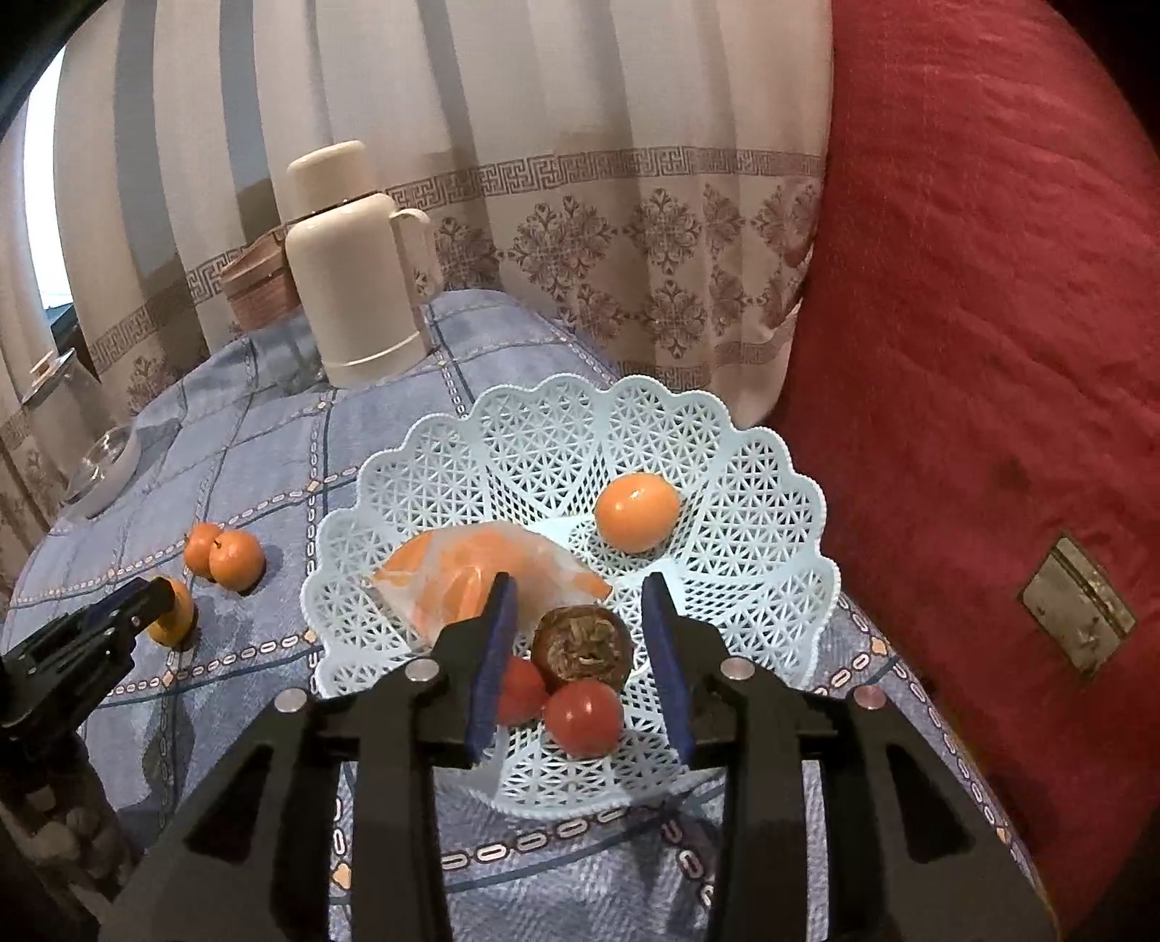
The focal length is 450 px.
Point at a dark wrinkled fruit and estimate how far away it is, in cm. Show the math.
Location: (578, 642)
Edge pixels: (531, 649), (633, 648)
Size in the image = √((633 − 531)² + (649 − 648)²) = 102 px
Actual size ≈ 4.0 cm
Distance = focal length × actual size ÷ size in the image = 450 × 4.0 ÷ 102 = 17.6 cm
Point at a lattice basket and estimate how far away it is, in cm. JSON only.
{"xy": [743, 564], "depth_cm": 18.8}
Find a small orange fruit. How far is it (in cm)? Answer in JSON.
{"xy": [235, 554], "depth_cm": 21.0}
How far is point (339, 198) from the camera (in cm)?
30.8
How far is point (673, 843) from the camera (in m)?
0.112
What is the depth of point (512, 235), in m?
0.579
